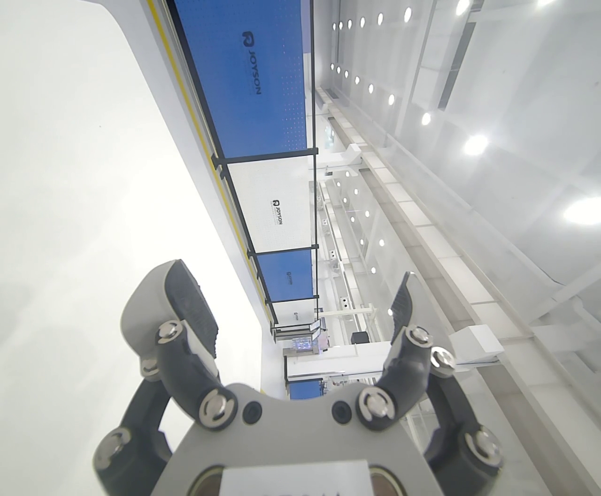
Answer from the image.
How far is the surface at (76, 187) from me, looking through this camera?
Roughly 18.9 cm.
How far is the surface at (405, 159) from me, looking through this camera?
Roughly 553.9 cm.
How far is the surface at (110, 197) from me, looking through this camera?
Roughly 22.4 cm.
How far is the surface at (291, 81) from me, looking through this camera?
Roughly 157.4 cm.
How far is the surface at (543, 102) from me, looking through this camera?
Roughly 303.7 cm.
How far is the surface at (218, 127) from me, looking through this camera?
Roughly 173.9 cm.
